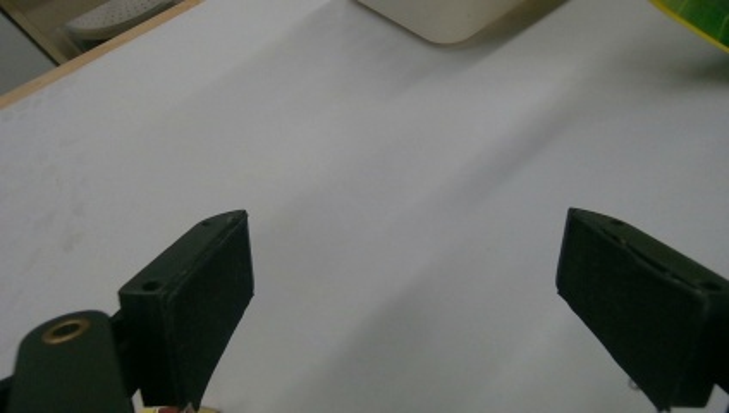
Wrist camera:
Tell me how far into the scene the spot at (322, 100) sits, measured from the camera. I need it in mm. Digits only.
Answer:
234
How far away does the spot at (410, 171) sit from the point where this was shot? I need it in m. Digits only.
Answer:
0.192
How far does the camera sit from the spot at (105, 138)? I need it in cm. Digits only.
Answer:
25.2
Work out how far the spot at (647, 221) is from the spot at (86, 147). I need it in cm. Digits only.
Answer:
32.5
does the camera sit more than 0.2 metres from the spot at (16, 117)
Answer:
Yes
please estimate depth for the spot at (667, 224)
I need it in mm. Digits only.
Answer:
153
